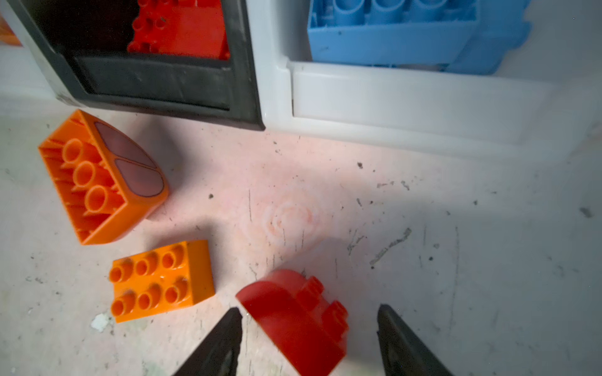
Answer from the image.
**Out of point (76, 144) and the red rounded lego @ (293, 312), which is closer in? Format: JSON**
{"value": "red rounded lego @ (293, 312)"}

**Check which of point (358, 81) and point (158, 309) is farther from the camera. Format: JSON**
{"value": "point (158, 309)"}

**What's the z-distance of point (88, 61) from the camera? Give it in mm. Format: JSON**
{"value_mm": 111}

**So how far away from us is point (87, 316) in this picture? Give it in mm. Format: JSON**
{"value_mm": 142}

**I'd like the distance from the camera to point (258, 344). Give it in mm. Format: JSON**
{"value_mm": 120}

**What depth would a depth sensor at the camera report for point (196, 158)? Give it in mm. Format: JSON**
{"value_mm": 146}

